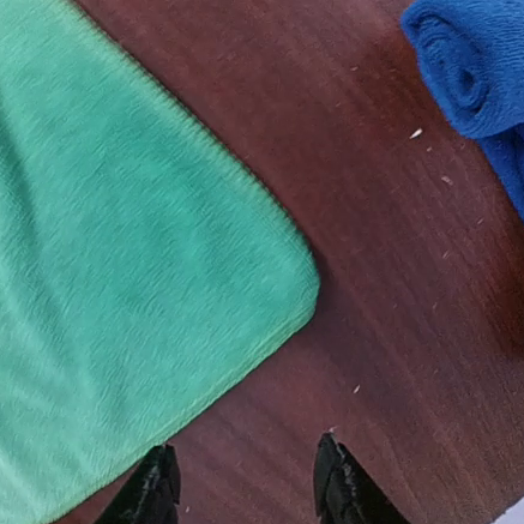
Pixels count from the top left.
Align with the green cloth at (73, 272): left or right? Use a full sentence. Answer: With the gripper as reference, the green cloth at (73, 272) sits to the left.
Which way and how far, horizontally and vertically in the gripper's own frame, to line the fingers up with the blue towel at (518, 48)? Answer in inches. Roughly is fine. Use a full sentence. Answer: Move the gripper 3 inches to the right and 4 inches up.
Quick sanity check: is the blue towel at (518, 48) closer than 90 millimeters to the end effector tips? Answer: No.
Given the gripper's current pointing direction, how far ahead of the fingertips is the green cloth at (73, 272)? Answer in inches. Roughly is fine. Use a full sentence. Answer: Measured along the approach axis, the fingertips are short of the green cloth at (73, 272) by 3 inches.
